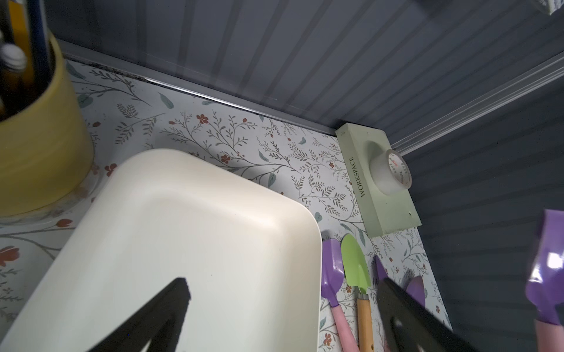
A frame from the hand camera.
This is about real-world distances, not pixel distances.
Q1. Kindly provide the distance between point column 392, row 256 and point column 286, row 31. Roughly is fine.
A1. I'd say 20 inches.

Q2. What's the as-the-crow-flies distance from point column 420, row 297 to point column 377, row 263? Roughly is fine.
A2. About 6 inches.

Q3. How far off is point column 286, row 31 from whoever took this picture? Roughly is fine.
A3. That's 13 inches.

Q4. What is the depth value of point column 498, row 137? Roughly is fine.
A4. It's about 20 inches away.

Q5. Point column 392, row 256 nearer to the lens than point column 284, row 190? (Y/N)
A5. N

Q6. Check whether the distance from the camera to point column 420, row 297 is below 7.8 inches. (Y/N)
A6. N

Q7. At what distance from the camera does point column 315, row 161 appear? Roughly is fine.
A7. It's about 18 inches away.

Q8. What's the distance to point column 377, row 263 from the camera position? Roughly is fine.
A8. 17 inches, roughly.

